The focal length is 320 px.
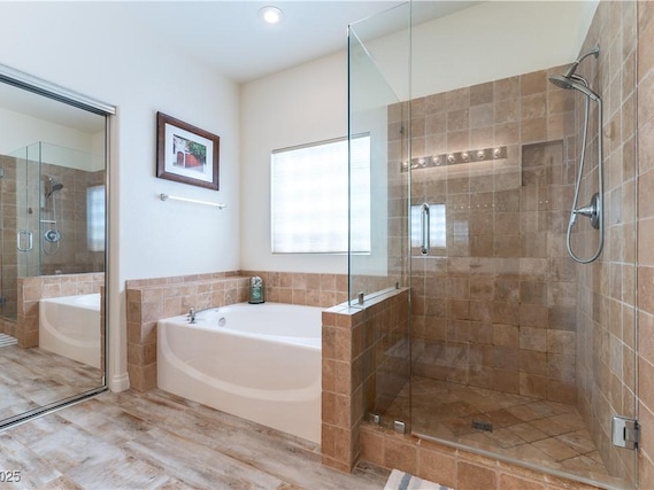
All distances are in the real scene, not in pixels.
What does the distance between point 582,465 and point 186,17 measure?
346cm

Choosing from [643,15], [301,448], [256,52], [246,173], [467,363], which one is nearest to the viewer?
[643,15]

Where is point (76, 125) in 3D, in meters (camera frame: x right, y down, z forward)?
(-1.68, -0.80, 2.12)

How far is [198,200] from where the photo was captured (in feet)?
9.28

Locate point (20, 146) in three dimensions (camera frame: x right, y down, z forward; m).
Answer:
(-1.81, -0.58, 1.85)

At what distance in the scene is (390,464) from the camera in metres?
1.45

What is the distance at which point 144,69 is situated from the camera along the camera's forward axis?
2.39m

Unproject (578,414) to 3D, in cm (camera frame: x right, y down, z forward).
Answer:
(142, 96, 182)

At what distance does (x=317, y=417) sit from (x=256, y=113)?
9.12 ft

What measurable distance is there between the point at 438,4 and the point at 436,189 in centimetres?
132

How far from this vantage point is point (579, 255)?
1.84 m

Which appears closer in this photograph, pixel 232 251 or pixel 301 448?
pixel 301 448

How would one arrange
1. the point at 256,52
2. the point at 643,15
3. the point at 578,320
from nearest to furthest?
the point at 643,15, the point at 578,320, the point at 256,52

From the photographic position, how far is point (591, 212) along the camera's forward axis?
64.7 inches

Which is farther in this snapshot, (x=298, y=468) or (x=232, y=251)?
(x=232, y=251)

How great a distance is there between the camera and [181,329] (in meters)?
2.17

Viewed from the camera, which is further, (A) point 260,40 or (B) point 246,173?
(B) point 246,173

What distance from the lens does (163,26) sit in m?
2.40

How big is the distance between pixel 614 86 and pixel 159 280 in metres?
2.94

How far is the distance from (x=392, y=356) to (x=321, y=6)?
2412 mm

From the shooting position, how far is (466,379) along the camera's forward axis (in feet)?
7.42

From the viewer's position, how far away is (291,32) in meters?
2.50

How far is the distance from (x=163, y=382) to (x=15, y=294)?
1038mm
